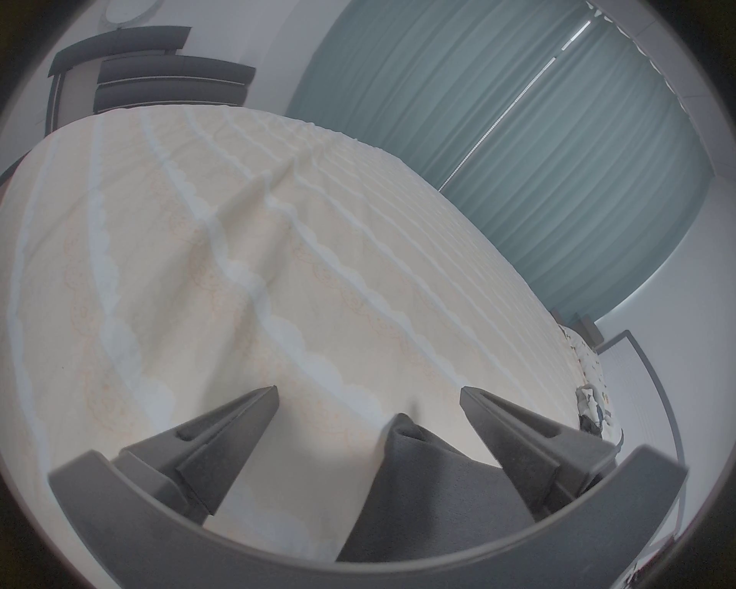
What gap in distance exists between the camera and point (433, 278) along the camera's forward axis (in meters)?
0.250

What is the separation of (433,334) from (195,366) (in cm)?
17.7

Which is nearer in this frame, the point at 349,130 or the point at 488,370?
the point at 488,370

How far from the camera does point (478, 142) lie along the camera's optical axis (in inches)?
39.99

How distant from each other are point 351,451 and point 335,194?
0.874ft

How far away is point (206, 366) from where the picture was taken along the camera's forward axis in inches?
2.80

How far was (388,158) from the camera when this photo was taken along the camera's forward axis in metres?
0.815

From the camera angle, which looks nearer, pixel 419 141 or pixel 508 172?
pixel 508 172

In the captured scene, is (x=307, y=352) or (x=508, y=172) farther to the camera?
(x=508, y=172)

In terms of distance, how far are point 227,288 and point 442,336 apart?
18.0 cm

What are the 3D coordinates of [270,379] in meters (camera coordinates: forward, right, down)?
(0.088, -0.048, 0.041)

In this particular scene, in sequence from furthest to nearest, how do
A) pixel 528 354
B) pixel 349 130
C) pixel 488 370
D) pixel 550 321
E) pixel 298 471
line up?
pixel 349 130, pixel 550 321, pixel 528 354, pixel 488 370, pixel 298 471

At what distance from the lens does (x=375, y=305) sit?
159mm

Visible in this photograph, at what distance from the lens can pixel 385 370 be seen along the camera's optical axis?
12.8cm

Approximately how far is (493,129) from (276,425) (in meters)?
1.664

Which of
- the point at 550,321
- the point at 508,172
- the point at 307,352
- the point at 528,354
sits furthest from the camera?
the point at 508,172

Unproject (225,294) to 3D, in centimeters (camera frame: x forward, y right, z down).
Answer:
(9.5, -7.7, 0.0)

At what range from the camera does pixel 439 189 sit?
1.287 meters

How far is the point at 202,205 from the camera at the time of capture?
0.113 metres

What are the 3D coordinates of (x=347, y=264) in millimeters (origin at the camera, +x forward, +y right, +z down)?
(171, -17, -27)

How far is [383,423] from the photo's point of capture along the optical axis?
4.09 inches

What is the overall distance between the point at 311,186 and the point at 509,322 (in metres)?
0.414

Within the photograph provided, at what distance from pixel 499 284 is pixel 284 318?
1.802ft
